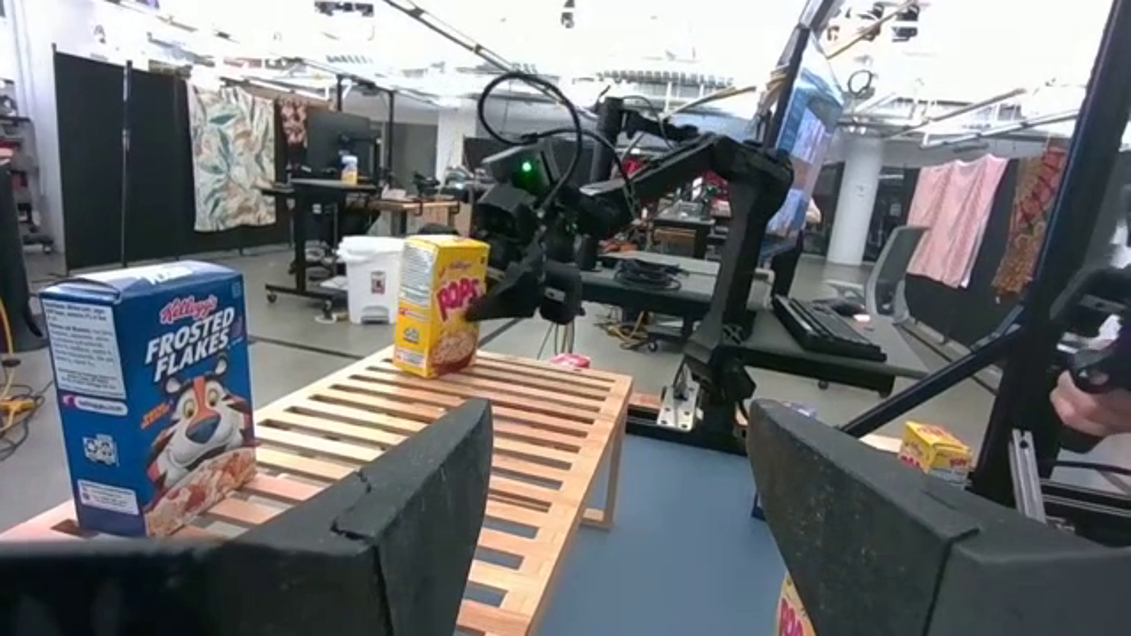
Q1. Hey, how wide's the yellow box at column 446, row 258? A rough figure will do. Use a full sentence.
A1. Width-wise, the yellow box at column 446, row 258 comes in at 0.06m.

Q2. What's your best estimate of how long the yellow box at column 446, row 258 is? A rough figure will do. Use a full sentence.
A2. Taking its longest dimension, the yellow box at column 446, row 258 measures about 0.13m.

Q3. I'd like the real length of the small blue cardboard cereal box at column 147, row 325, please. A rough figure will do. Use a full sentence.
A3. The length of the small blue cardboard cereal box at column 147, row 325 is about 0.13m.

